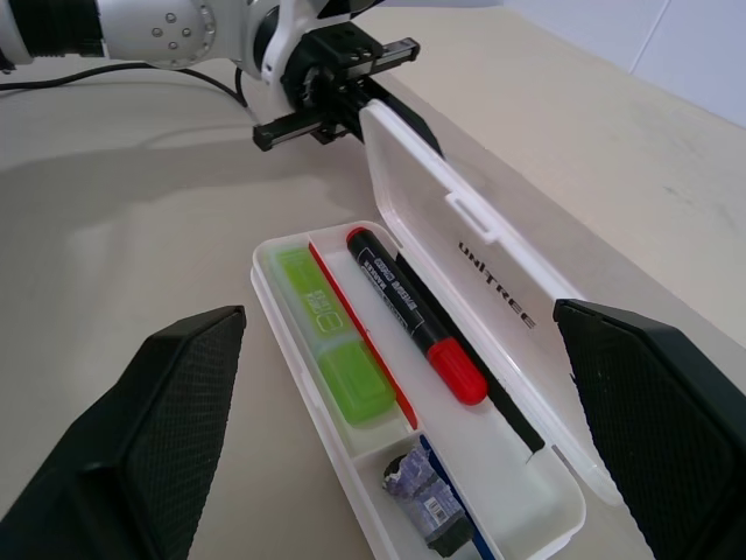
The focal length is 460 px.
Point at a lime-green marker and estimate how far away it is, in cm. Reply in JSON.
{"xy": [361, 390], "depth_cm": 21.3}
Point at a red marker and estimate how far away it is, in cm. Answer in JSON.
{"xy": [444, 352], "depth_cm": 23.3}
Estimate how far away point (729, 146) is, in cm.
48.5
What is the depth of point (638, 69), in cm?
60.4
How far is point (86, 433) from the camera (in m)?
0.059
